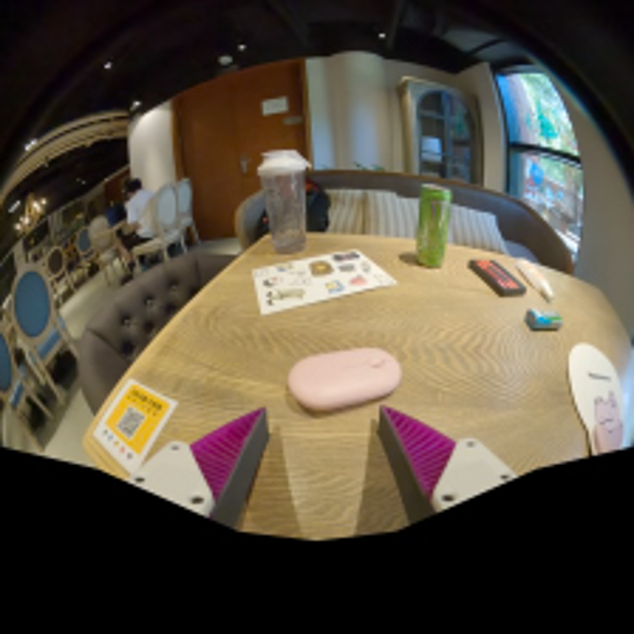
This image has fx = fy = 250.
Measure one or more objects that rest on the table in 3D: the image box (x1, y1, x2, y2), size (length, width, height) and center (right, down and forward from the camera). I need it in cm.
1. pink oval case: [289, 348, 402, 410], [10.1, 5.3, 1.9], [2.7, 6.0, 22.5] cm

